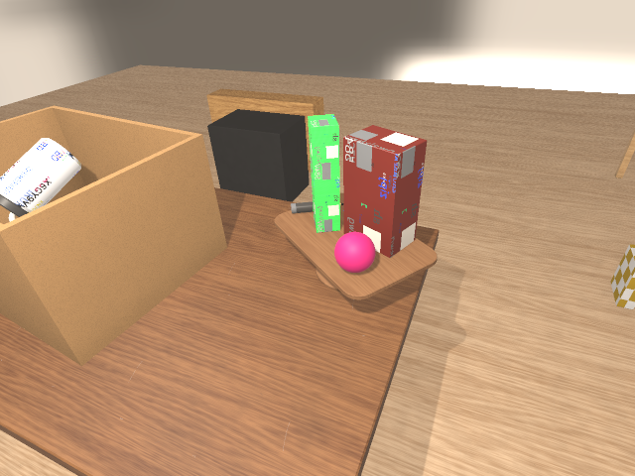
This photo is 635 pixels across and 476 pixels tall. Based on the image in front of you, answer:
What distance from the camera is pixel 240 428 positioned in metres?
0.451

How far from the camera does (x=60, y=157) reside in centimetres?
69.9

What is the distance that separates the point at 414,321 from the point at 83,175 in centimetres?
127.8

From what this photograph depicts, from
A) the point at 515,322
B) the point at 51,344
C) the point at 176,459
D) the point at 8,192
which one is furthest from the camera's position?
the point at 515,322

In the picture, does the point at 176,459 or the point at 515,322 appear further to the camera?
the point at 515,322

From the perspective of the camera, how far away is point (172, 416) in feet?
1.531

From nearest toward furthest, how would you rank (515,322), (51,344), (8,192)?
(51,344) → (8,192) → (515,322)

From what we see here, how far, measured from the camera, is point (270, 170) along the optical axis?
7.549ft

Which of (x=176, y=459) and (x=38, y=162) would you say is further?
(x=38, y=162)

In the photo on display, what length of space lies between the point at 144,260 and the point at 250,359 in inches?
8.48

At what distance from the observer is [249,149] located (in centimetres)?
227.9

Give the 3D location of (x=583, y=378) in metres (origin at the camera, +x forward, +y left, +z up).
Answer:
(1.374, -0.928, -0.489)

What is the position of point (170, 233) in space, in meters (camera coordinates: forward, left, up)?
(0.609, 0.228, 0.007)

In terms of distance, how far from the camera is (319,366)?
51.6cm

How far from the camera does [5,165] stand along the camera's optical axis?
0.731m

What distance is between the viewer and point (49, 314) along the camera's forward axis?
477mm

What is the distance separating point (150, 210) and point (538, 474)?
1.262 metres

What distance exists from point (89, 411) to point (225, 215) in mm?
448

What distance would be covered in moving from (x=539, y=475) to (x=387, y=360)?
0.966m

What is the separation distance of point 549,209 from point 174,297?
227.1cm

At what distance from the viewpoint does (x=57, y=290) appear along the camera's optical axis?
1.560ft

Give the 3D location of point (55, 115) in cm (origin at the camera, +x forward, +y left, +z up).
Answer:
(78.3, 52.1, 24.3)
